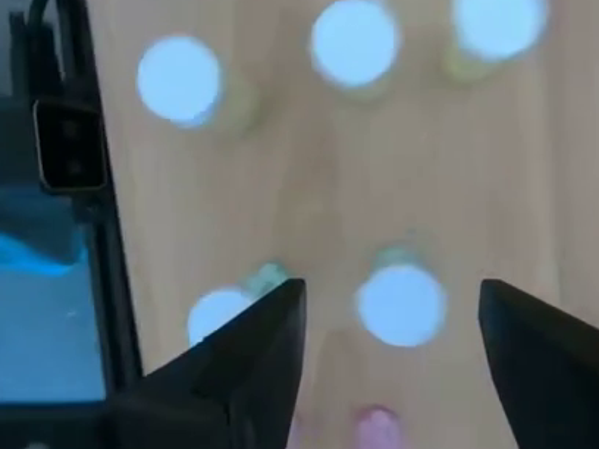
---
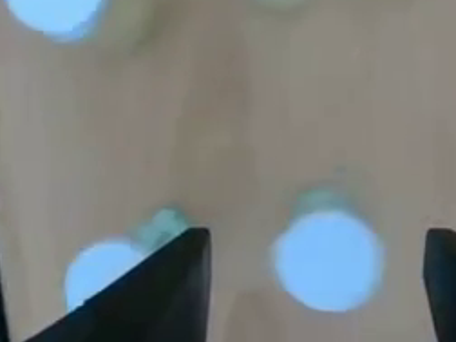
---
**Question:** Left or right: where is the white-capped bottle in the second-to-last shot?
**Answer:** Right

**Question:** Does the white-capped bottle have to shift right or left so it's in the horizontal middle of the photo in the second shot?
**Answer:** Left

